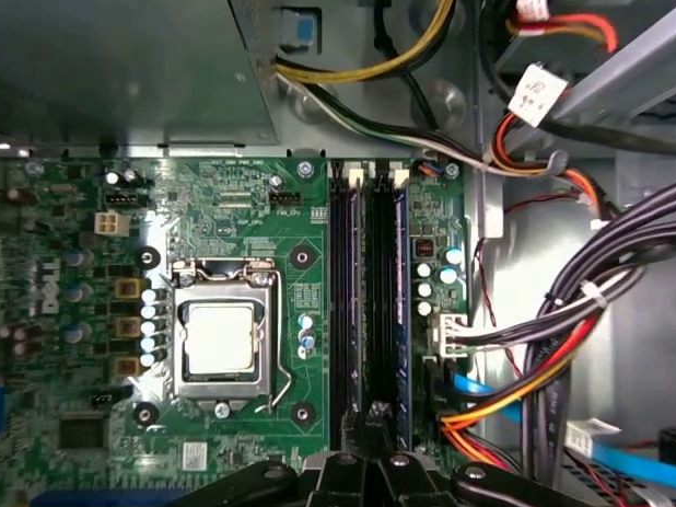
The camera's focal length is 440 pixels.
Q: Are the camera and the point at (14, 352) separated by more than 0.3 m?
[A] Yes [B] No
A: [B]
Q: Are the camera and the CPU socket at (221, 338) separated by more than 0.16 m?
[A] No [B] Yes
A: [B]
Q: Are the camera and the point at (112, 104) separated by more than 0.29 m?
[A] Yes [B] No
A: [B]
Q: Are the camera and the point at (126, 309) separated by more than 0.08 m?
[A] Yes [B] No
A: [A]
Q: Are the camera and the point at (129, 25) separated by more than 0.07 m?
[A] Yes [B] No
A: [A]
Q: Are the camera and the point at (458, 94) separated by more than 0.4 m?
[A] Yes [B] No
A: [B]
